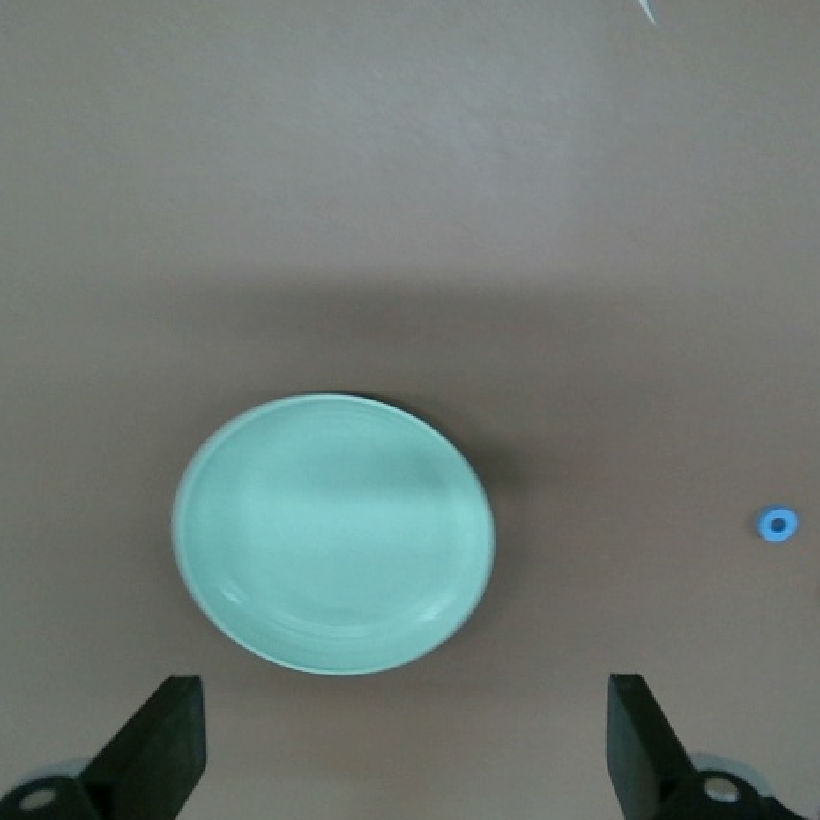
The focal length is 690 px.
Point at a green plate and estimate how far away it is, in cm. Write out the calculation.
Position in the image: (334, 521)
Opposite edges: (173, 535), (492, 535)
Size in the image = 492 - 173 = 319 px
Real size: about 19.9 cm
Depth = focal length * real size / size in the image = 690 * 19.9 / 319 = 43.0 cm
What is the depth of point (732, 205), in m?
0.40
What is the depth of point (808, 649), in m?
0.50
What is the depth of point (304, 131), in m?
0.38
